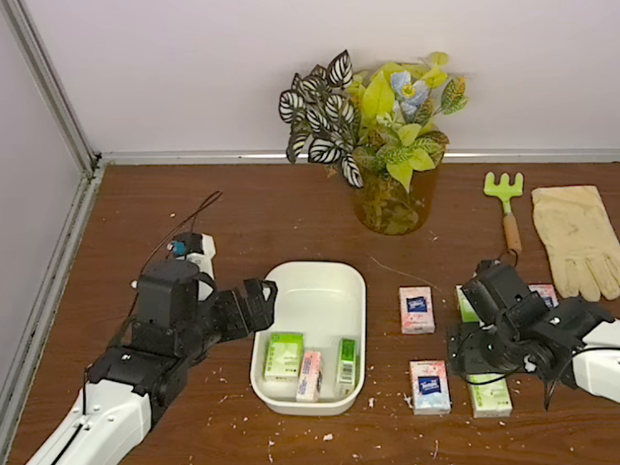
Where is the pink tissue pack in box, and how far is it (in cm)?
(432, 391), 89.1 cm
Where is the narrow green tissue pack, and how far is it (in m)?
(347, 380), 0.870 m
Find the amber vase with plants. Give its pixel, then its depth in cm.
(381, 122), 98.2 cm
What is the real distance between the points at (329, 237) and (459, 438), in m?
0.415
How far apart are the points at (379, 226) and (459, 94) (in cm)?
27.7
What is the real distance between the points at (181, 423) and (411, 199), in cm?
55.3
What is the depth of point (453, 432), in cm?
88.1
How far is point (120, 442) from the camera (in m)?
0.546
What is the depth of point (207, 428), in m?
0.888
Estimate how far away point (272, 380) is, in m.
0.914
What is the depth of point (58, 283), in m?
1.082
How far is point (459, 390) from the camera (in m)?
0.917
